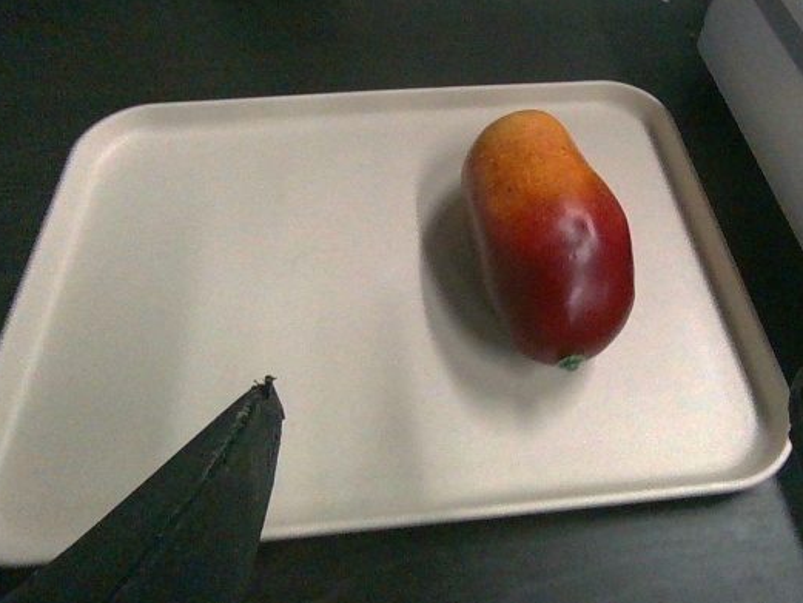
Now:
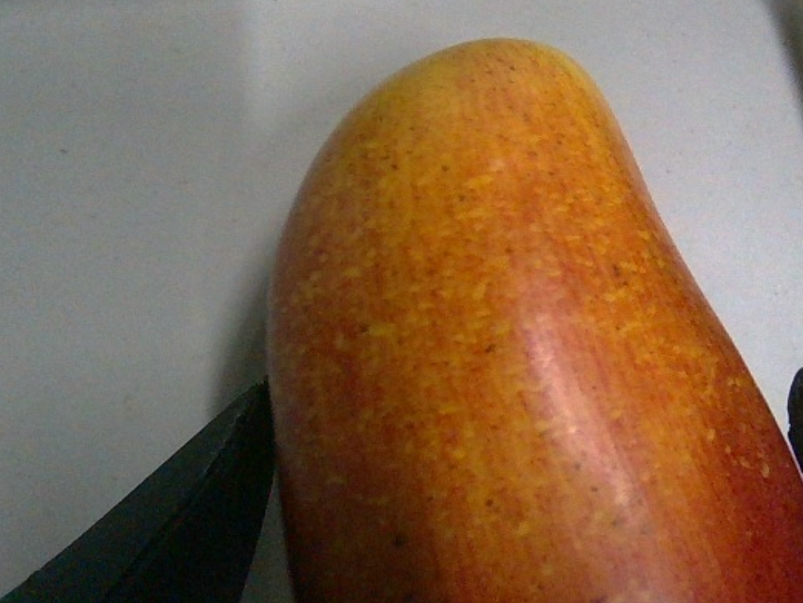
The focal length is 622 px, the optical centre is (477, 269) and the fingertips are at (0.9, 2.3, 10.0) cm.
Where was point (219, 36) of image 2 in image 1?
[416, 130]
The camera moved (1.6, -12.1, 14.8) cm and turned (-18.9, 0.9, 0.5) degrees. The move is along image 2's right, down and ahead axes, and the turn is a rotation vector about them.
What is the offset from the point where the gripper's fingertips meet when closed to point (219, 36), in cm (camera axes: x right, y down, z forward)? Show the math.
Match in image 1: (416, 130)
Lens distortion: small
Without the rotation = (416, 130) rotated by (18.9, -0.9, -0.5) degrees = (394, -112)
Disparity in x = 394 − 219 = 175 px
Pixels from centre = 394 − 477 = -83 px
Depth = (focal length × move right − pixels from centre × move ahead) / disparity = (622 × 1.6 − (-83) × 14.8) / 175 = (995.2 − (-1228.4)) / 175 = 2223.6 / 175 = 12.7 cm
Right of the camera = (x − centre x) × depth / focal length = (219 − 477) × 12.7 / 622 = -5.3 cm
Down from the camera = (y − centre y) × depth / focal length = (36 − 269) × 12.7 / 622 = -4.8 cm
From the fingertips = (right, down, depth) − fingertips = (-5.3, -4.8, 12.7) − (0.9, 2.3, 10.0) = (-6.2, -7.1, 2.7) cm
Would the fingertips close on that exact spot? no
